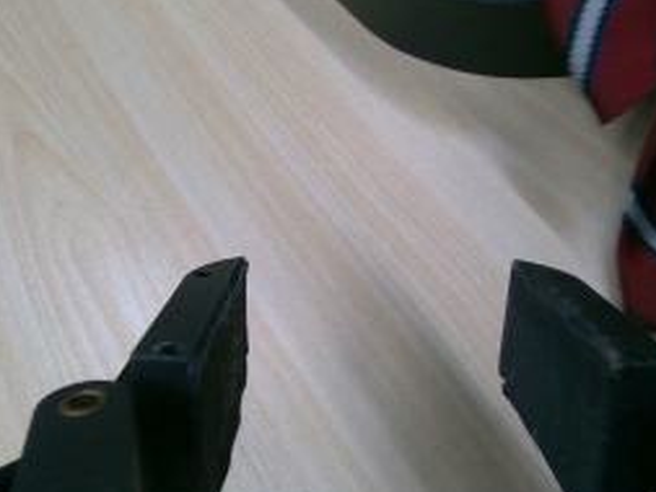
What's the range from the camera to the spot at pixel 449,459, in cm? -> ~13 cm
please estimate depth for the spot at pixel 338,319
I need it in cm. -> ~15 cm
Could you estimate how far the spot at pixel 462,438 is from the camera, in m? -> ~0.13 m
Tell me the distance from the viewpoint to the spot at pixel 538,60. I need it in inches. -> ~6 in
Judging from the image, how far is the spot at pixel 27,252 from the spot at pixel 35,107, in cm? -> ~6 cm
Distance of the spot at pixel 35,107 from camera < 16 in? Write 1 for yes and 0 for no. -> 1
